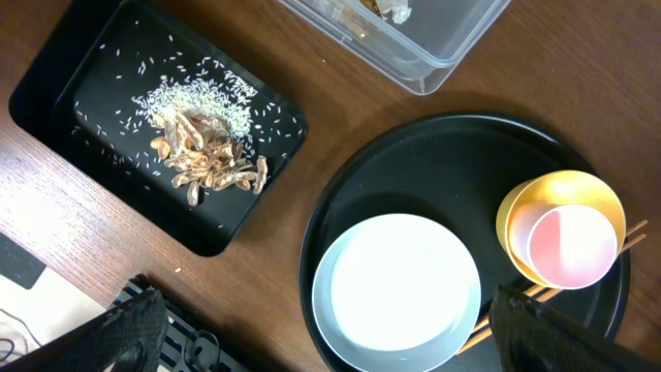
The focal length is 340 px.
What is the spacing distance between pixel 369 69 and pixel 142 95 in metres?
0.259

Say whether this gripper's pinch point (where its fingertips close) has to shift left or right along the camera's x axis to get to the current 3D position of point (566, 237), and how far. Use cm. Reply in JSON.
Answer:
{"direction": "right", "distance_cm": 21.1}

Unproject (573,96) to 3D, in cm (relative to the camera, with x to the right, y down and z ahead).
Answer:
(27.5, -10.3, 37.8)

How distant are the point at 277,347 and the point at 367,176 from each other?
23.2cm

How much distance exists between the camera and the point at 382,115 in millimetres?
381

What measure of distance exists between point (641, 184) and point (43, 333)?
2.420 feet

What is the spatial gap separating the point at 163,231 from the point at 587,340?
0.413 meters

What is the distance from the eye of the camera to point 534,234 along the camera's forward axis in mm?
299

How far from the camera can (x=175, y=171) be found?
15.12 inches

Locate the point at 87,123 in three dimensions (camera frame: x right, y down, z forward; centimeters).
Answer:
(-28.2, -7.3, 38.2)

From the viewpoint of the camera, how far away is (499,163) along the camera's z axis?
1.248 ft

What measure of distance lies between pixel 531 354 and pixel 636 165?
433 mm

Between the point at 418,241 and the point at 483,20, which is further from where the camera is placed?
the point at 418,241

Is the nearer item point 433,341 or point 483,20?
point 483,20

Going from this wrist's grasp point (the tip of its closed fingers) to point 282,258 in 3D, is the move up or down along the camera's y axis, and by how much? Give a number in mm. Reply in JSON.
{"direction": "down", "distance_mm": 50}

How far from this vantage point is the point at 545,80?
0.377m

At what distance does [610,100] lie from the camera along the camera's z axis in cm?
37.8

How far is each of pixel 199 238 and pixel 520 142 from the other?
15.04 inches

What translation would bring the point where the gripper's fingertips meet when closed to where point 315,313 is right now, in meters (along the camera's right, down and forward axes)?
(-0.018, 0.108, 0.279)

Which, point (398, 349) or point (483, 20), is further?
point (398, 349)

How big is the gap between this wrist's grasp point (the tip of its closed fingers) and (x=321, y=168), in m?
0.296

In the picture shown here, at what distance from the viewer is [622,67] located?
1.232ft

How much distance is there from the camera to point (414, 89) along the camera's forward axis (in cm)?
37.5

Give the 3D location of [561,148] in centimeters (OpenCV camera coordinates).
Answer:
(25.1, -4.3, 36.4)

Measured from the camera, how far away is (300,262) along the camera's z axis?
37.6 cm
